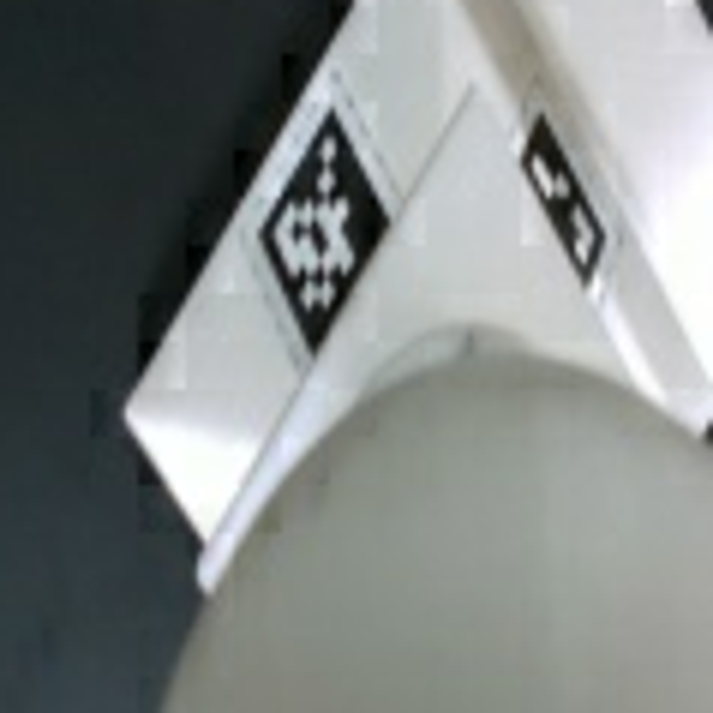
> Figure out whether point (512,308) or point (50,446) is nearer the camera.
Point (512,308)
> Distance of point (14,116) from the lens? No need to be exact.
0.19 m
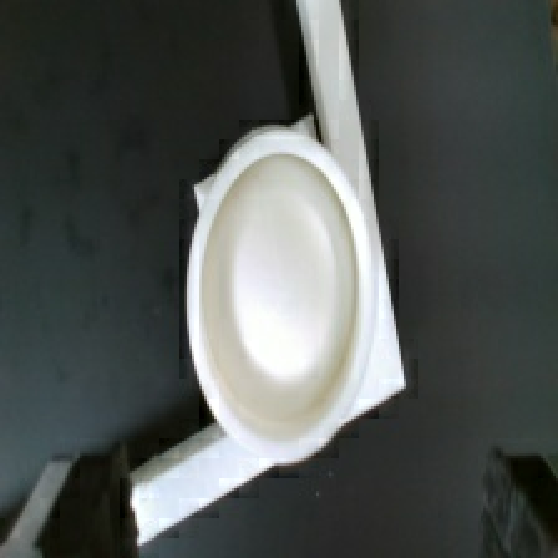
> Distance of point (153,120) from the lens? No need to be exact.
0.27 m
